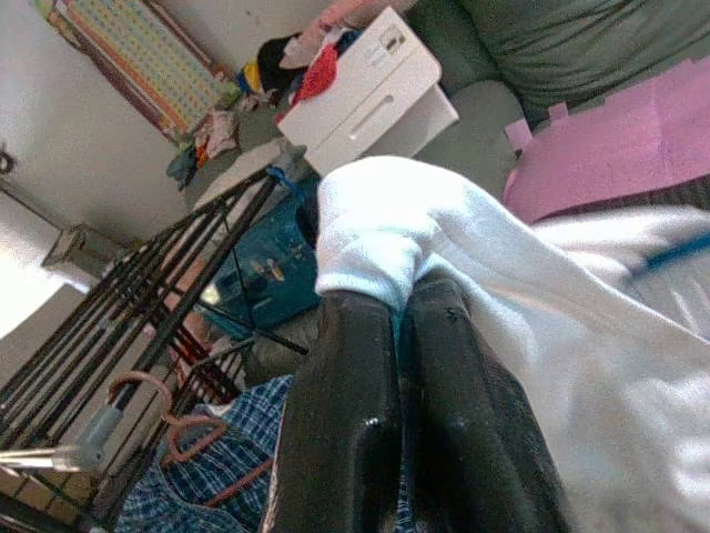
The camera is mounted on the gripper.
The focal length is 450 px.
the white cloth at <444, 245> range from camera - 9.8 centimeters
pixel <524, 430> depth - 6.0 centimeters
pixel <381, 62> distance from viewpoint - 99.6 centimeters
